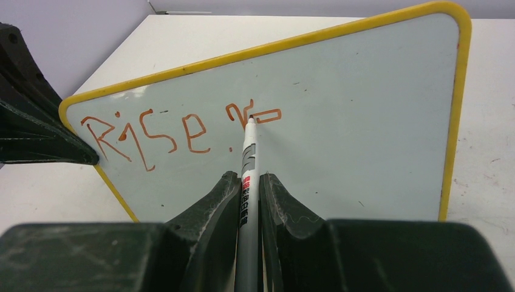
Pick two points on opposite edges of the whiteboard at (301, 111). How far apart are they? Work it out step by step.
Real size ≈ 30.0 cm
Endpoints: (59, 112), (459, 111)
Apparent size = √((459 - 59)² + (112 - 111)²) = 400 px
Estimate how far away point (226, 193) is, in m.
0.106
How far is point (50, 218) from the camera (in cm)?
44.1
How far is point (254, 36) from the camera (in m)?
0.553
